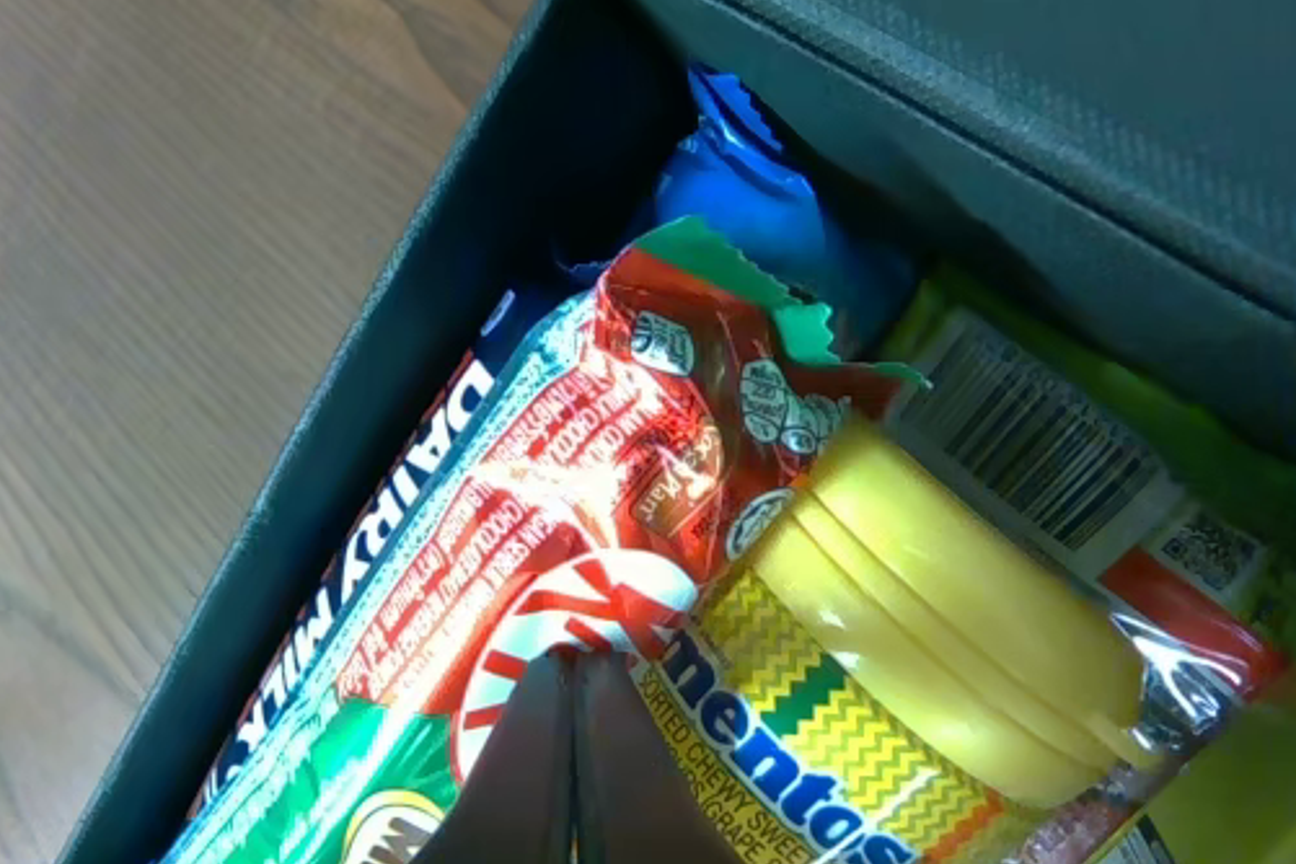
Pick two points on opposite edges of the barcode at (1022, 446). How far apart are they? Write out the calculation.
Actual size ≈ 1.8 cm
Edge pixels: (991, 490), (1068, 383)
Apparent size = sqrt((1068 - 991)^2 + (490 - 383)^2) = 132 px
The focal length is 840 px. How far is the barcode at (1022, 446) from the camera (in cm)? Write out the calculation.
Depth = focal length * actual size / apparent size = 840 * 1.8 / 132 = 11.5 cm
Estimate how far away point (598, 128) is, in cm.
11.2
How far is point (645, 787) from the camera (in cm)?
6.4
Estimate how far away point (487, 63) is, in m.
0.18
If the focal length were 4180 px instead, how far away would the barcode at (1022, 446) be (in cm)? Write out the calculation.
Depth = focal length * actual size / apparent size = 4180 * 1.8 / 132 = 57.0 cm
